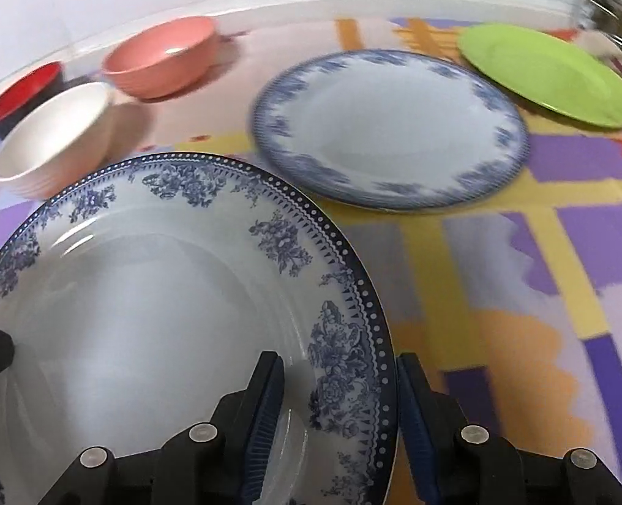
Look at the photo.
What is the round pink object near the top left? It is a bowl.
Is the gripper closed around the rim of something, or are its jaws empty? The jaws are on either side of the rim of a plate.
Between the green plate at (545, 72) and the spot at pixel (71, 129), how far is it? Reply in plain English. The spot at pixel (71, 129) and the green plate at (545, 72) are 486 millimeters apart.
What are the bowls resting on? A colourful patterned cloth
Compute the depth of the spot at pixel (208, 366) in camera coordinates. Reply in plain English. The distance between the camera and the spot at pixel (208, 366) comes out to 130 millimeters.
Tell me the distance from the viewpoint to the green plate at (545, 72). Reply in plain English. The distance between the lens and the green plate at (545, 72) is 319 millimeters.
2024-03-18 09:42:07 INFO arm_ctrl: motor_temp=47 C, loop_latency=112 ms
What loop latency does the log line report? 112 ms
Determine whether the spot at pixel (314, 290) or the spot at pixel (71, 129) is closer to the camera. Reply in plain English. From the camera's viewpoint, the closer of the spot at pixel (314, 290) and the spot at pixel (71, 129) is the spot at pixel (314, 290).
